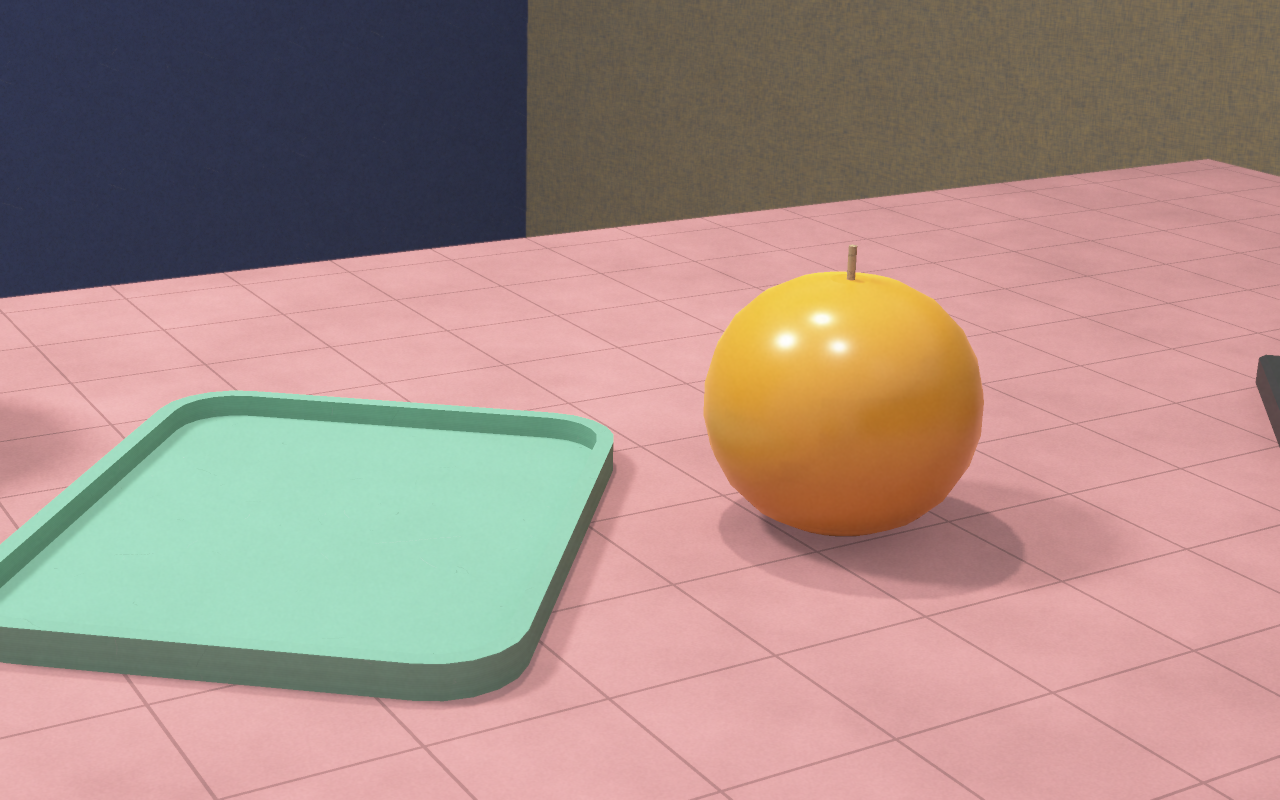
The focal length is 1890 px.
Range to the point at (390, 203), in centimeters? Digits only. 362.0
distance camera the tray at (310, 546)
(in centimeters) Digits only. 54.6
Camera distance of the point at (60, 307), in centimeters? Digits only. 78.0
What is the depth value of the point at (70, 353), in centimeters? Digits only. 72.2
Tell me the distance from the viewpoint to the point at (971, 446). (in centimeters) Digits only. 55.2
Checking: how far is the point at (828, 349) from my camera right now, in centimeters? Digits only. 53.3
